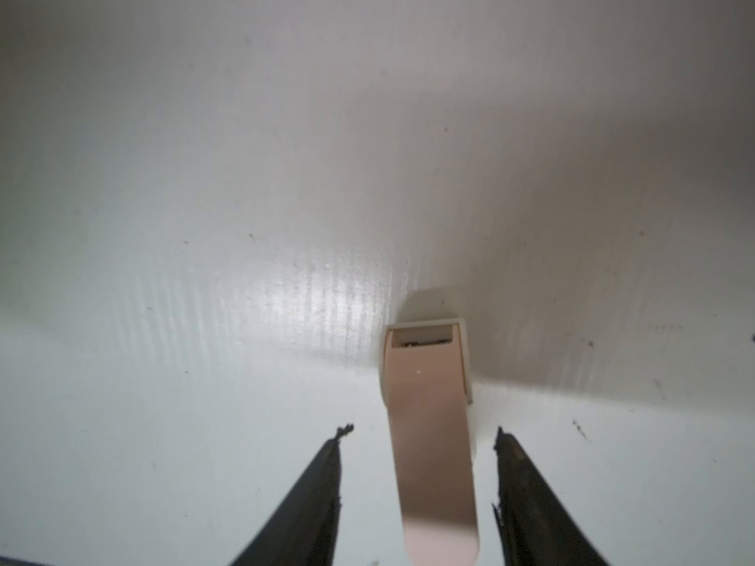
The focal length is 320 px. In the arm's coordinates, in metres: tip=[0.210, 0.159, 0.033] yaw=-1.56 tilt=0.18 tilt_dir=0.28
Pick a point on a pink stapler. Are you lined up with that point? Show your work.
Pink stapler: pixel (426, 392)
Going straight down, the gripper lands at: (415, 458)
Error right in the image ≈ 0.003 m
Error up in the image ≈ 0.024 m
Image right, in the arm's axes = (cos(yaw), sin(yaw)) = (cos(-1.56), sin(-1.56)) = (0.011, -1.000)
Image up, in the arm's axes = (-sin(yaw), cos(yaw)) = (1.000, 0.011)
Move = error right × image right + error up × image up = 0.003 × (0.011, -1.000) + 0.024 × (1.000, 0.011) = (0.024, -0.003) m
Target = tip + move = (0.210, 0.159) + (0.024, -0.003) = (0.234, 0.156) m
Length of the move = √(0.024² + (-0.003)²) = 0.024 m
Lined up (within 0.02 m)? 0.024 ≥ 0.02, so no
